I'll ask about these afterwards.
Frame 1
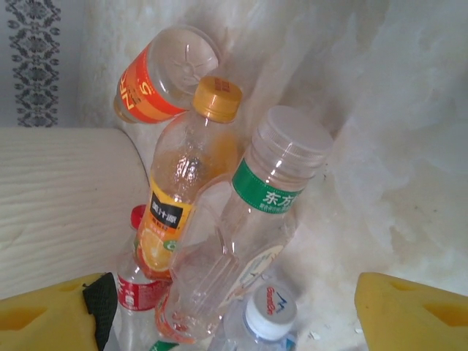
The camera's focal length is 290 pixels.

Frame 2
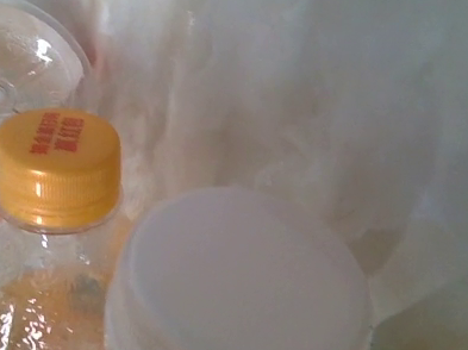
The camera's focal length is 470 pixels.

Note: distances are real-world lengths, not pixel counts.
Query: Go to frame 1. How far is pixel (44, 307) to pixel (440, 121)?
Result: 15.9 centimetres
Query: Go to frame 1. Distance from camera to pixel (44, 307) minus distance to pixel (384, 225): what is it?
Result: -8.2 centimetres
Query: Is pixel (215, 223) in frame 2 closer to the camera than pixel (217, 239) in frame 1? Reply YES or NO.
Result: YES
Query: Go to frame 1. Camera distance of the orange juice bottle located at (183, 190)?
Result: 21.0 centimetres
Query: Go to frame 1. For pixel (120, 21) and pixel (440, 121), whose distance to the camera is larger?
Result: pixel (120, 21)
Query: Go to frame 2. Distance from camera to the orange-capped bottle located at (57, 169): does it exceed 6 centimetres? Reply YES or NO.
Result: YES
